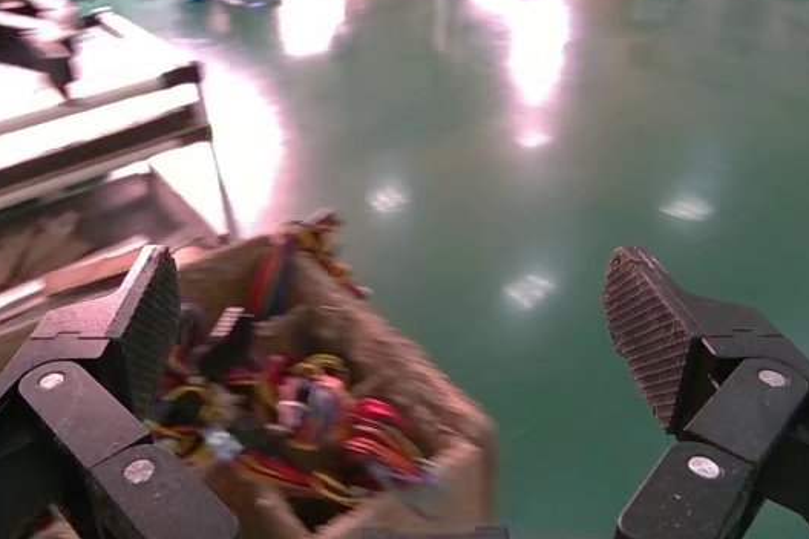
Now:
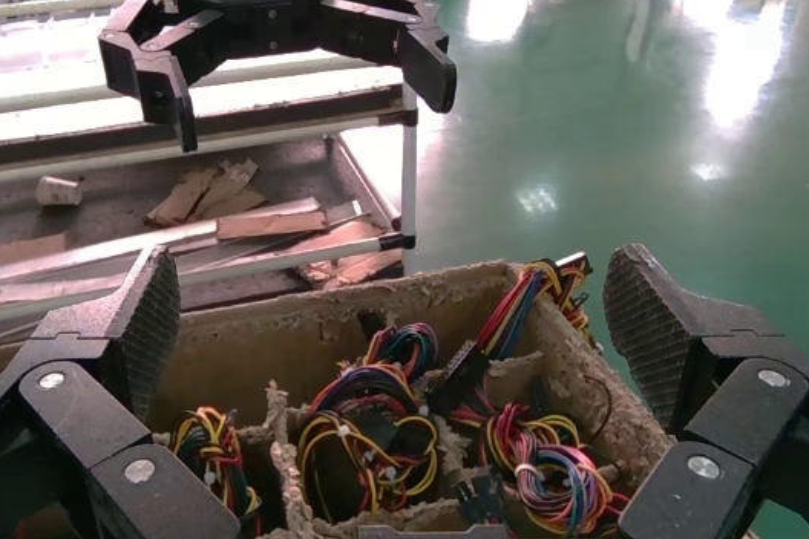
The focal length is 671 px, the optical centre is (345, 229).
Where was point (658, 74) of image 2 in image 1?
[459, 58]
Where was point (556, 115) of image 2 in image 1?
[376, 112]
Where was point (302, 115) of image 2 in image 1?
[99, 151]
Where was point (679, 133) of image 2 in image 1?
[495, 109]
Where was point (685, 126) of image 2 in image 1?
[499, 101]
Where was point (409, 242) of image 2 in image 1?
hidden
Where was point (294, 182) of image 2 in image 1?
[120, 223]
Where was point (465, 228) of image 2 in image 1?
hidden
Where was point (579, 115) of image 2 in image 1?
[397, 108]
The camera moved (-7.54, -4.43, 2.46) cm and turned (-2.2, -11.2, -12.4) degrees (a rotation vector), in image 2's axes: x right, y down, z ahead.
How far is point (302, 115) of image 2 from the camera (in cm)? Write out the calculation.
In image 1: (99, 151)
Lens distortion: small
Corrected for the turn = (99, 151) rotated by (2.2, 11.2, 12.4) degrees = (261, 94)
Parallax in x = 261 - 302 = -41 px
Pixels from centre = 261 - 345 = -84 px
Depth = (focal length * move right - pixels from centre * move ahead) / parallax = (671 * (-7.54) - (-84) * 2.46) / (-41) = (-5059.34 - (-206.64)) / (-41) = -4852.7 / (-41) = 118.4 cm
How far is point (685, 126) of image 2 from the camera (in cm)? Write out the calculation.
In image 1: (499, 101)
Lens distortion: small
Corrected for the turn = (499, 101) rotated by (2.2, 11.2, 12.4) degrees = (676, 118)
Parallax in x = 676 - 685 = -9 px, too small to triangulate
Depth by eye: about 275.2 cm
